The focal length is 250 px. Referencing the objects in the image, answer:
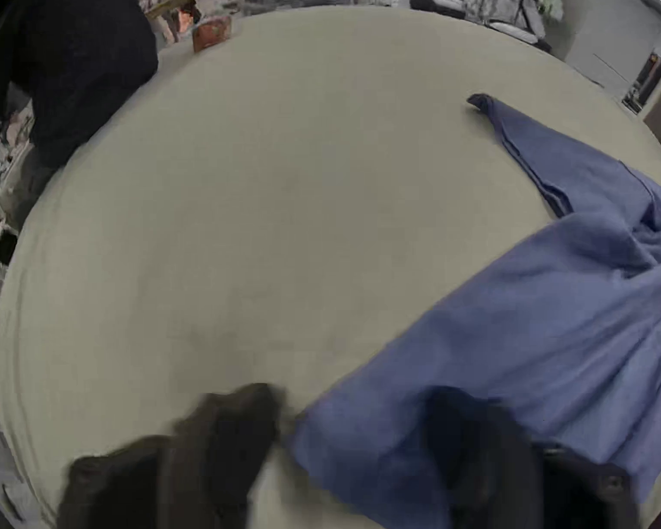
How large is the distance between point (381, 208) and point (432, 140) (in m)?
0.076

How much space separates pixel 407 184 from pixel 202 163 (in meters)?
0.154

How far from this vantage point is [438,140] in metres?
0.154

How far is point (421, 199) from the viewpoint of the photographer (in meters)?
0.134

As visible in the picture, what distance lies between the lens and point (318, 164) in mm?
151

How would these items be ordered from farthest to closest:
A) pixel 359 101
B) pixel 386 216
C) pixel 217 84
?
pixel 217 84 > pixel 359 101 > pixel 386 216

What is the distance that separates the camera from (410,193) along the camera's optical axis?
0.136m

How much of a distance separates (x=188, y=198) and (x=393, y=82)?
20.9 cm

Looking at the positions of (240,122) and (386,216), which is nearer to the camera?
(386,216)

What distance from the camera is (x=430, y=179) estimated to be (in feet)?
0.456

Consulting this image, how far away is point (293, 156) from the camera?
0.157 meters

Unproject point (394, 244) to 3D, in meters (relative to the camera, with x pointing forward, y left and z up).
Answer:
(0.125, -0.033, 0.011)

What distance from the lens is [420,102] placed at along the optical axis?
176mm

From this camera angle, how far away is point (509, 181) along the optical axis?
138 mm

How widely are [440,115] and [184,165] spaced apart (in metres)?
0.214

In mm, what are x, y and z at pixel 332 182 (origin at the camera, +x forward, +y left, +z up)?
(144, -1, 50)

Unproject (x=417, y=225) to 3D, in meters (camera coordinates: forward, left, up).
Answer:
(0.128, -0.047, 0.022)

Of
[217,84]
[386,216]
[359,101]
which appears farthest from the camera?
[217,84]

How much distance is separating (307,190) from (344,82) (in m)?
0.145

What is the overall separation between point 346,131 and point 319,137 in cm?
2.0

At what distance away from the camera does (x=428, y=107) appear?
0.172 m

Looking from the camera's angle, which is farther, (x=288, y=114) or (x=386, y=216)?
(x=288, y=114)
